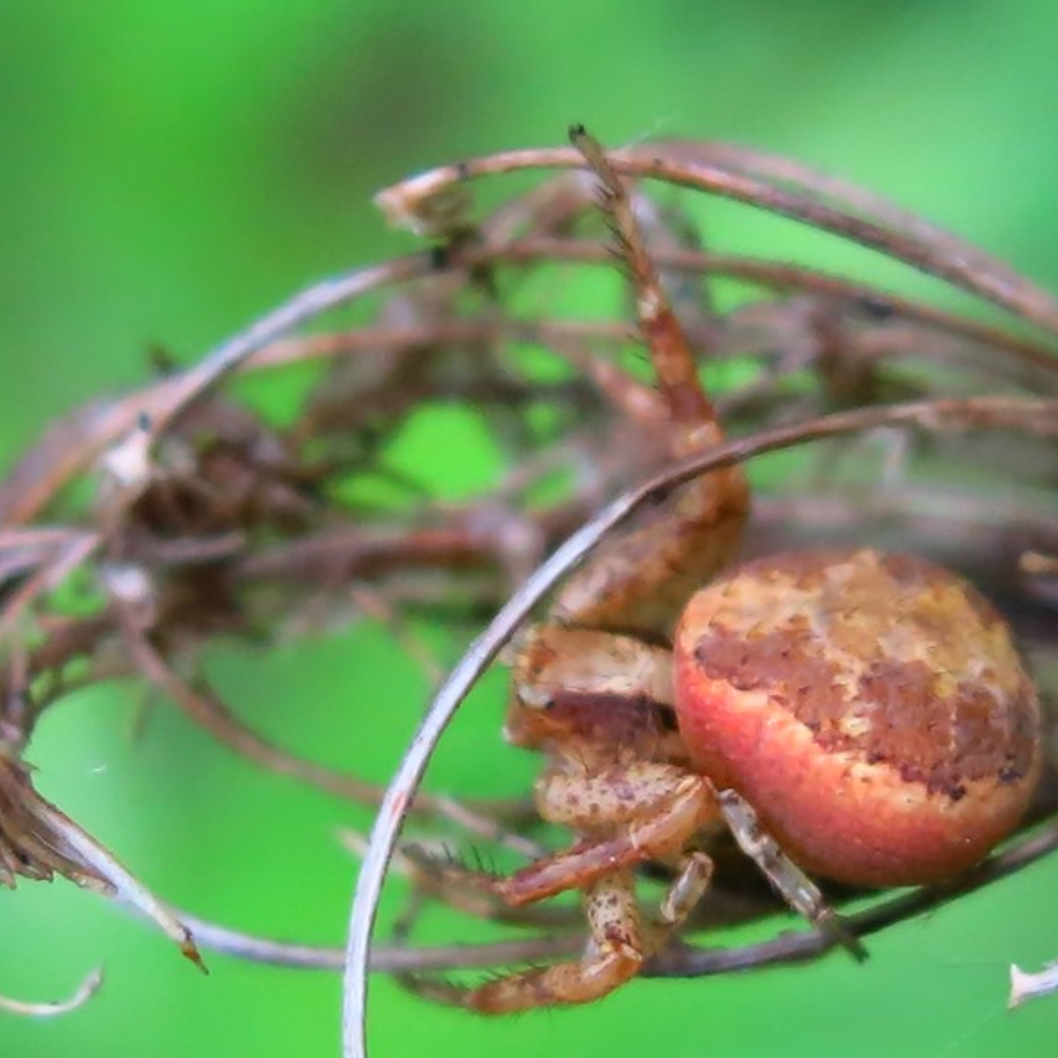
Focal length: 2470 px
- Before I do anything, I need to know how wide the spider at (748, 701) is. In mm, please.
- 8 mm
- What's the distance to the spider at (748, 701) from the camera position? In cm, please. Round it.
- 4 cm
